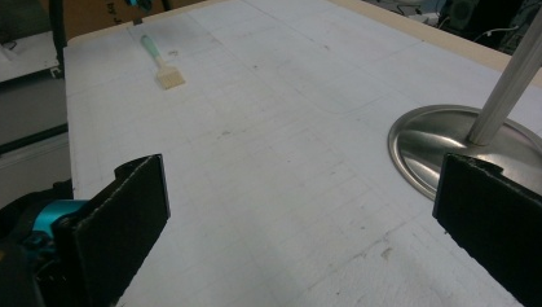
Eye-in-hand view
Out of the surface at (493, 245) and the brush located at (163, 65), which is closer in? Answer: The surface at (493, 245)
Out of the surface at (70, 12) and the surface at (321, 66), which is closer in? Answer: The surface at (321, 66)
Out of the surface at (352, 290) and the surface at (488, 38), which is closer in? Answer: The surface at (352, 290)
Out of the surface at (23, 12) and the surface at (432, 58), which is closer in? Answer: The surface at (432, 58)
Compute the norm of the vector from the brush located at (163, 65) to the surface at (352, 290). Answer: 41 cm
